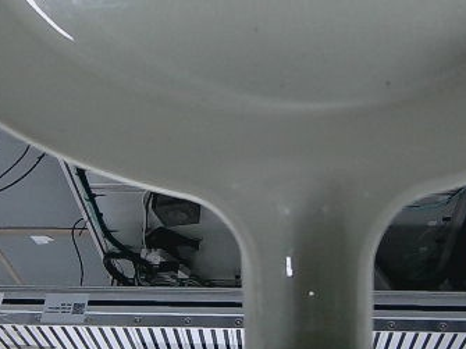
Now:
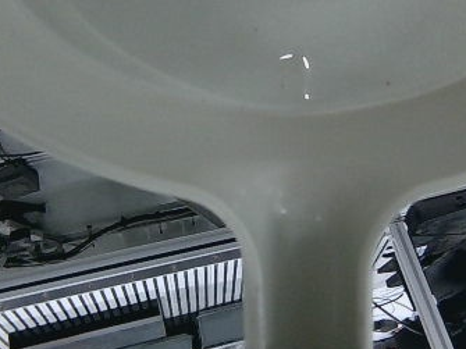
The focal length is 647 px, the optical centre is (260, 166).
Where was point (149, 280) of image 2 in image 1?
hidden
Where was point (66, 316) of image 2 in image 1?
out of view
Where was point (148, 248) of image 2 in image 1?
hidden
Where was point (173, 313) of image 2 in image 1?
out of view
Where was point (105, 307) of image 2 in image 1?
out of view
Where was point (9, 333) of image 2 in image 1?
out of view
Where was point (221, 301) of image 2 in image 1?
out of view
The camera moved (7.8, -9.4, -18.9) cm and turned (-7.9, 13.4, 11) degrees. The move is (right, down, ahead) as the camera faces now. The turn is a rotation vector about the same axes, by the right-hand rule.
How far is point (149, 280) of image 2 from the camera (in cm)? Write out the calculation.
Same point in image 1: hidden, so can't triangulate
Depth ~ 122.0 cm
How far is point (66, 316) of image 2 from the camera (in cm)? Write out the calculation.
Same point in image 1: out of view, so can't triangulate
Depth ~ 126.6 cm
